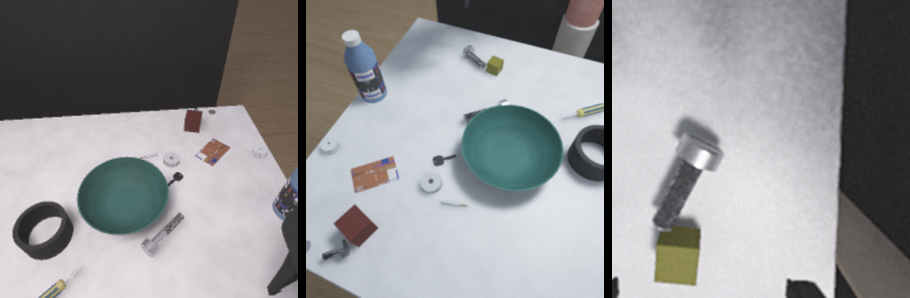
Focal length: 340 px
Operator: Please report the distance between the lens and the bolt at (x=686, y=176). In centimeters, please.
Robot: 21.2 centimeters
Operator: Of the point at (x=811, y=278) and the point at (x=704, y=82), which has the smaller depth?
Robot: The point at (x=704, y=82)
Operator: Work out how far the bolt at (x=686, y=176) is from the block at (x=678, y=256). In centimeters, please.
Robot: 5.5 centimeters
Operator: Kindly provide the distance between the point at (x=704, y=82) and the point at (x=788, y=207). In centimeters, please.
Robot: 10.8 centimeters
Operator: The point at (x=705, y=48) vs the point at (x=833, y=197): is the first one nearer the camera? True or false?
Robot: True
